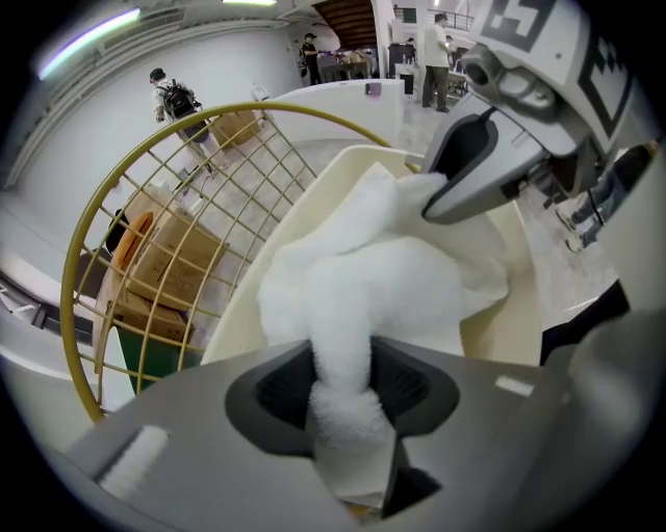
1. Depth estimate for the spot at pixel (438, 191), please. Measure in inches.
About 4.5 in
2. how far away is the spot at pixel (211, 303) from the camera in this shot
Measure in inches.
About 30.4 in
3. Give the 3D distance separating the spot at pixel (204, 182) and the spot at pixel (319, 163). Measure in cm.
About 178.8 cm
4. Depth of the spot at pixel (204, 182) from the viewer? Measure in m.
About 1.685 m
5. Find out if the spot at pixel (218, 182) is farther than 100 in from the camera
No
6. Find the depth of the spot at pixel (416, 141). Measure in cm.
About 124.9 cm
